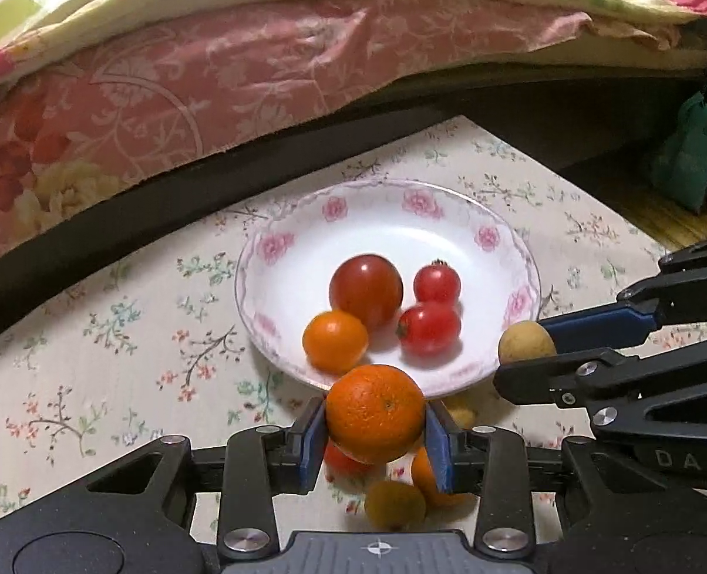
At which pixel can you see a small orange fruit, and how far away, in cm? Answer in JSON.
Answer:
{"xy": [335, 341], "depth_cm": 22.0}

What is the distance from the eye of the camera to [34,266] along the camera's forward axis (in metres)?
0.28

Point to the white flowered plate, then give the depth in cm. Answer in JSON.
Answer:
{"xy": [286, 270], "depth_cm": 28.5}

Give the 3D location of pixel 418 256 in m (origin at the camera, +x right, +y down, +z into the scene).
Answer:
(0.044, -0.021, 0.297)

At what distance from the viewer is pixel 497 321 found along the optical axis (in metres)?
0.25

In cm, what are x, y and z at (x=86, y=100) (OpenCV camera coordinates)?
(-19.4, -13.6, 25.1)

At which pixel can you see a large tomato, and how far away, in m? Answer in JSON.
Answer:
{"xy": [366, 291], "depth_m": 0.237}

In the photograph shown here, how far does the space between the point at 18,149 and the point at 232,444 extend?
0.29 m

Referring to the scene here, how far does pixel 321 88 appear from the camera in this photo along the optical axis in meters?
0.34

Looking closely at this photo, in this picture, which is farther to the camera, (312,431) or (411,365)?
(411,365)

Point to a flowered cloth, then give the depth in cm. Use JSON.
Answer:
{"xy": [87, 358], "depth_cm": 25.2}

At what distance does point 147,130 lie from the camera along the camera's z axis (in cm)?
28.4

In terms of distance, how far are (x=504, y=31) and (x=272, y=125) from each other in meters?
0.28

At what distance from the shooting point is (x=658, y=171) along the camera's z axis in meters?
0.86

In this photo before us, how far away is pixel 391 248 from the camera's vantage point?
303 millimetres

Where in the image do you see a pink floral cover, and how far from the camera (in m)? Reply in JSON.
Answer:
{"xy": [204, 65], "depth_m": 0.287}

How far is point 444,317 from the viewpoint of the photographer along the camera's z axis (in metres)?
0.23

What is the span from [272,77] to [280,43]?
30 mm

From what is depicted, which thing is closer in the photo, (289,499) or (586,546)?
(586,546)

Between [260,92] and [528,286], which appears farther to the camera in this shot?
[260,92]

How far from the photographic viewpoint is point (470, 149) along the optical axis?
0.41 meters

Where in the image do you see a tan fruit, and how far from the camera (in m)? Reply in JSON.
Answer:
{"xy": [395, 505], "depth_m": 0.172}
